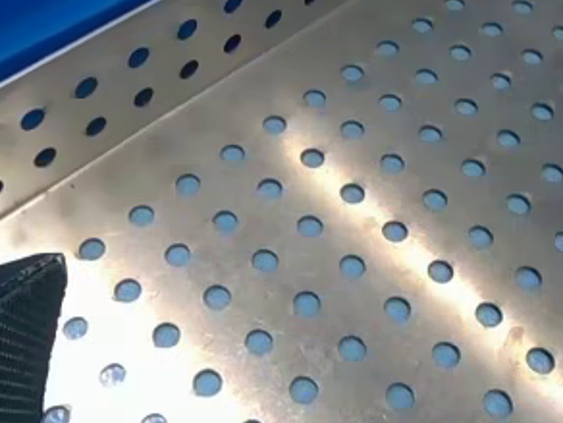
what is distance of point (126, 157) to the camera It's 21.1 cm away.
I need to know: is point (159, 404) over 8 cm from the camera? yes
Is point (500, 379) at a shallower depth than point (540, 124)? yes
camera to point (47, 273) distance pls Close to 9.4 cm.
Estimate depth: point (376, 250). Approximately 20.2 cm.
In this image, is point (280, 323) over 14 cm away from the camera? yes
